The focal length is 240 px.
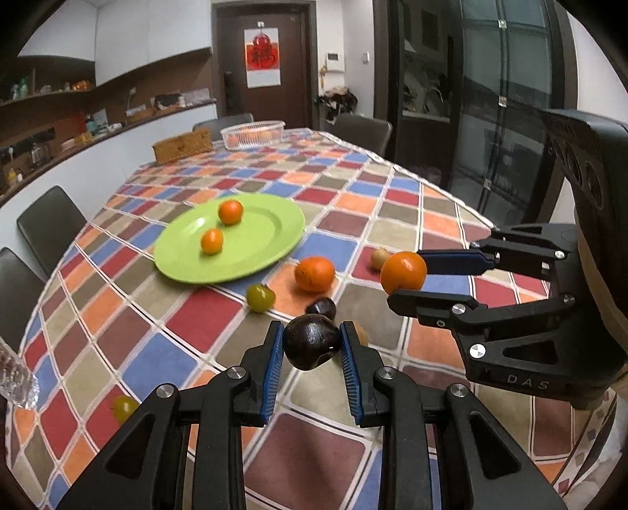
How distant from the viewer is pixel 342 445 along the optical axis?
0.136 metres

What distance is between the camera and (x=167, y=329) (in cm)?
21.3

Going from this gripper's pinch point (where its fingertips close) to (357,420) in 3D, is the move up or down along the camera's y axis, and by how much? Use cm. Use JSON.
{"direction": "down", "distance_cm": 1.8}

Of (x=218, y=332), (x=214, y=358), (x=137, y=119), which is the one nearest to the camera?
(x=214, y=358)

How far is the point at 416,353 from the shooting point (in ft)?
0.622

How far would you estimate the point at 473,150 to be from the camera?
105.4 centimetres

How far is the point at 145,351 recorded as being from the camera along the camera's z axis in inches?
7.48

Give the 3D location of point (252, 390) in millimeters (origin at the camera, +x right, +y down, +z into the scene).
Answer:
(-21, 44, 76)

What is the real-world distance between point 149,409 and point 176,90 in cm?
239.2

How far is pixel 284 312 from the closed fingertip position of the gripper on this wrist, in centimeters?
10.5

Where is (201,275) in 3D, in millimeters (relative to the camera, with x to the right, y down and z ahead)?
(-123, 10, 250)

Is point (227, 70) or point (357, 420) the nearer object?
point (357, 420)

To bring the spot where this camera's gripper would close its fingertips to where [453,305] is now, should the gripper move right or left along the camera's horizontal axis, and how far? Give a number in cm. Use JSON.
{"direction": "right", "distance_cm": 7.5}

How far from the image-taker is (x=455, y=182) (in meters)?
1.284

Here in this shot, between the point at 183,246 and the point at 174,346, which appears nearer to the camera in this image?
the point at 174,346

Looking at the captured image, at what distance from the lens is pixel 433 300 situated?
12.0 centimetres

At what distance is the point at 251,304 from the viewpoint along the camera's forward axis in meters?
0.221

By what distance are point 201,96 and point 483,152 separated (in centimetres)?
217.2

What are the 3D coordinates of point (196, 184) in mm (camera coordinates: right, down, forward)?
(-292, -210, 538)

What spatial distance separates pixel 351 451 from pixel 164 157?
1.076 meters

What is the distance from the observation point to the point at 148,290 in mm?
256

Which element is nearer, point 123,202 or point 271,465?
point 271,465

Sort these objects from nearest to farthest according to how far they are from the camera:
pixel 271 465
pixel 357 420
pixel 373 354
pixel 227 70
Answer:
1. pixel 357 420
2. pixel 373 354
3. pixel 271 465
4. pixel 227 70

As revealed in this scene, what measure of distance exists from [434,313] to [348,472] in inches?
4.82

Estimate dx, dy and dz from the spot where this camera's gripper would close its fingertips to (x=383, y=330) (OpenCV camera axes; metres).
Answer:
(0.067, 0.025, 0.081)

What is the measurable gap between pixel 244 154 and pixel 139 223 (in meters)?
0.467

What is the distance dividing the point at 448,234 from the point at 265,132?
76.1 cm
